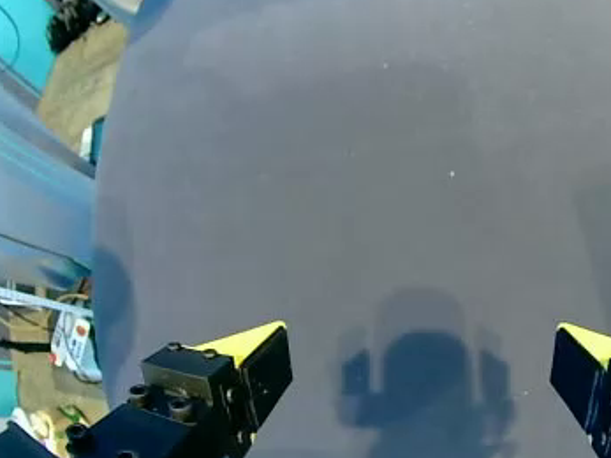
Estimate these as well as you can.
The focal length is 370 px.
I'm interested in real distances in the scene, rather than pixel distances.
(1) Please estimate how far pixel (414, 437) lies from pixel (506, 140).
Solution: 263 mm.
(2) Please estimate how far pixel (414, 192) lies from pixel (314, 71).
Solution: 164 mm.
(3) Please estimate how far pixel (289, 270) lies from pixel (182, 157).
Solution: 170 mm.
